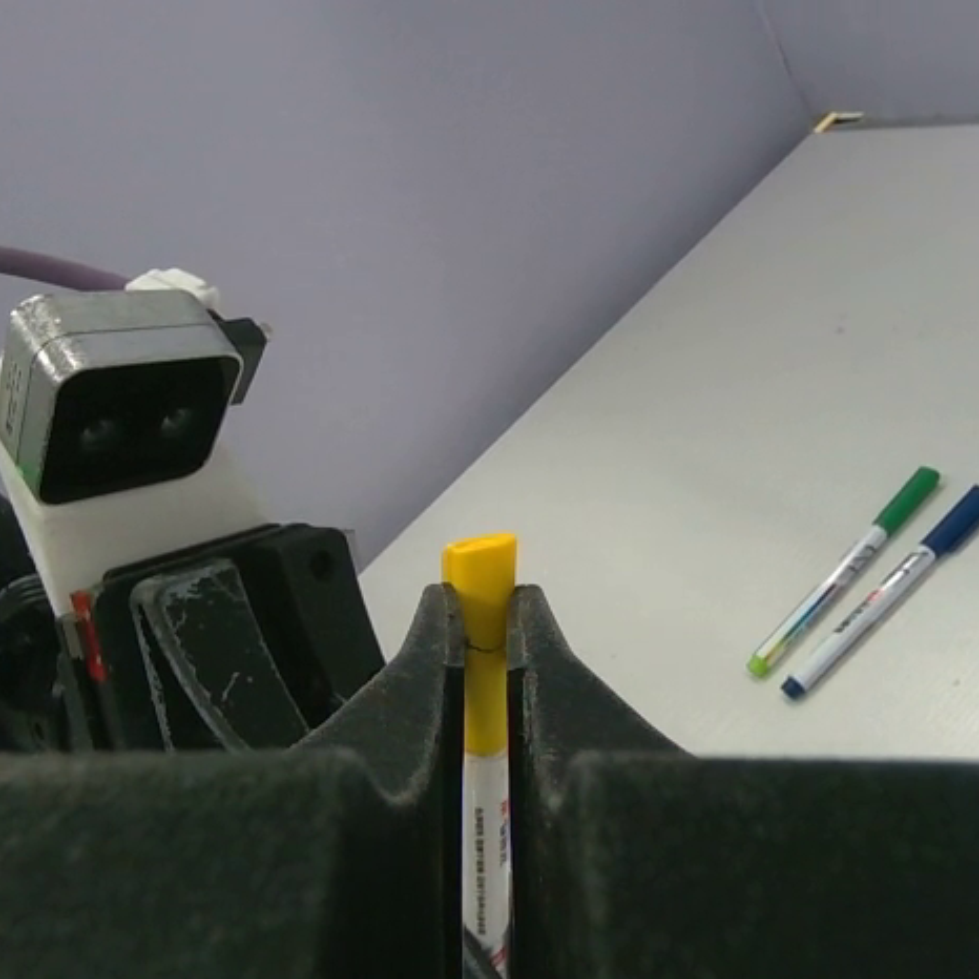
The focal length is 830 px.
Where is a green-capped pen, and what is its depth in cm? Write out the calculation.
Location: (912, 494)
Edges: (753, 673), (933, 471)
Size in pixels = sqrt((933 - 753)^2 + (673 - 471)^2) = 271 px
Physical size ≈ 14.3 cm
Depth = focal length * physical size / size in pixels = 830 * 14.3 / 271 = 43.8 cm
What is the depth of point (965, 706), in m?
0.351
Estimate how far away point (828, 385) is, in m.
0.533
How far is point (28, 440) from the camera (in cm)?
16.9
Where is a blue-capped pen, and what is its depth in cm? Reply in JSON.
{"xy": [973, 509], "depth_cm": 40.1}
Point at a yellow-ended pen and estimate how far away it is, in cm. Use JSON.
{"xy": [477, 566], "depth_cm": 13.9}
